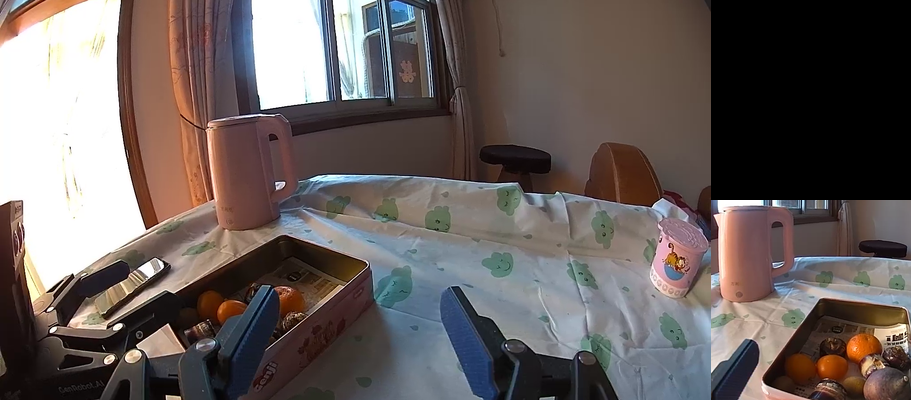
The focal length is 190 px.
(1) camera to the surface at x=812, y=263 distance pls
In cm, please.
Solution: 50.6 cm
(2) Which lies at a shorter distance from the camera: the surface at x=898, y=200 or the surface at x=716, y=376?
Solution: the surface at x=716, y=376
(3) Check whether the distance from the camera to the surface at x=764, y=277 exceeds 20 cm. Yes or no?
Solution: yes
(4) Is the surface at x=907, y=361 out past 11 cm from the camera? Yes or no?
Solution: yes
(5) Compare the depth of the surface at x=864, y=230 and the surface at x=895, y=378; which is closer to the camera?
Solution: the surface at x=895, y=378
